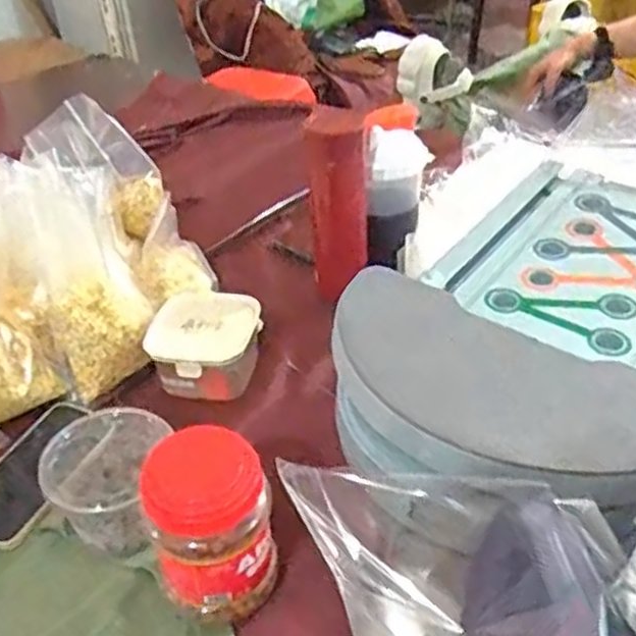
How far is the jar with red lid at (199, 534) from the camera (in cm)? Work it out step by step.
Edge pixels: (185, 427), (240, 619)
Actual size ≈ 15.4 cm
Size in pixels = sqrt((240 - 185)^2 + (619 - 427)^2) = 200 px
Focal length ≈ 740 px
Depth = focal length * actual size / size in pixels = 740 * 15.4 / 200 = 57.0 cm
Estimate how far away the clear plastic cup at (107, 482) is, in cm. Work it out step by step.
Edge pixels: (112, 406), (112, 556)
Actual size ≈ 13.3 cm
Size in pixels = 556 - 406 = 150 px
Depth = focal length * actual size / size in pixels = 740 * 13.3 / 150 = 65.6 cm
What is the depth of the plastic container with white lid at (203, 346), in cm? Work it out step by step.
Edge pixels: (142, 346), (258, 346)
Actual size ≈ 12.2 cm
Size in pixels = 258 - 142 = 116 px
Depth = focal length * actual size / size in pixels = 740 * 12.2 / 116 = 77.8 cm
